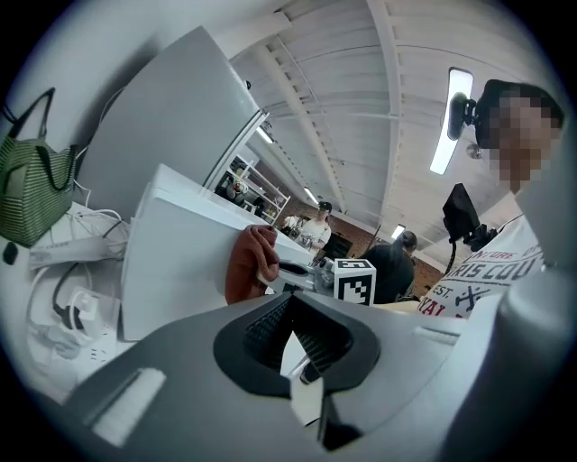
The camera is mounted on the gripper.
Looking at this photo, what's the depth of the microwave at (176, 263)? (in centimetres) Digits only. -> 13
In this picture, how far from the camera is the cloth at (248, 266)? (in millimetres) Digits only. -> 198
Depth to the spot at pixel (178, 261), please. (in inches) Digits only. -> 5
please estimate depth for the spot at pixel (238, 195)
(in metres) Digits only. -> 1.93
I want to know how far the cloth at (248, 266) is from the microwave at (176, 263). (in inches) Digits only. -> 4
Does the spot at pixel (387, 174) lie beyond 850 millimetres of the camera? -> Yes.
